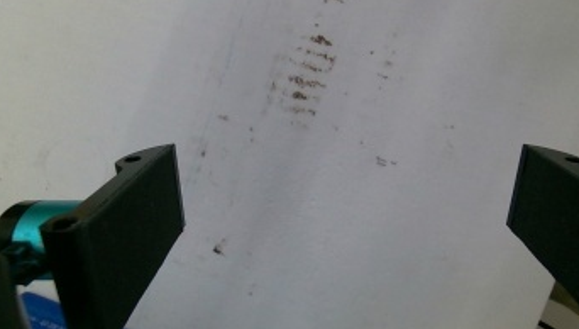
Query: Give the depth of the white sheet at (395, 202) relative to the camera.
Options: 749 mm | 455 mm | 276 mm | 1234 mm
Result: 276 mm
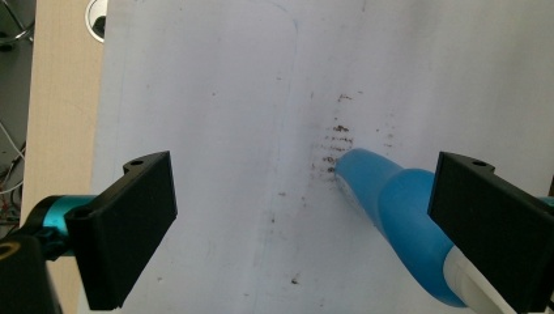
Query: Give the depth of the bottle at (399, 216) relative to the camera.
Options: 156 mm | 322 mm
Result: 156 mm
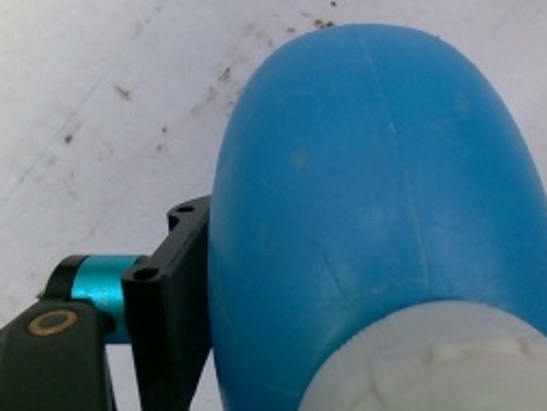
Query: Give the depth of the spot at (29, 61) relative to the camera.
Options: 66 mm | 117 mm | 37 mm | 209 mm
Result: 209 mm
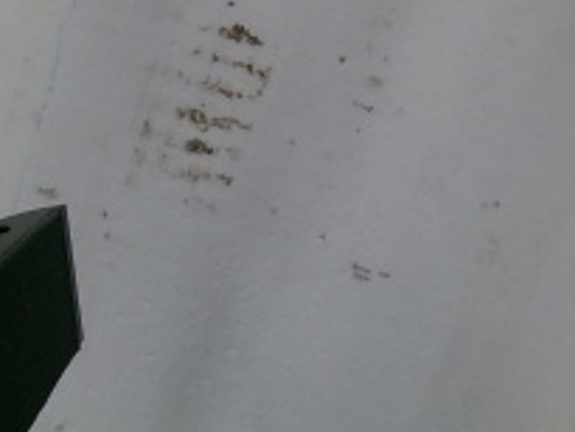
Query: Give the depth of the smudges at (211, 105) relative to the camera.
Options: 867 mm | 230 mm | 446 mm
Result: 230 mm
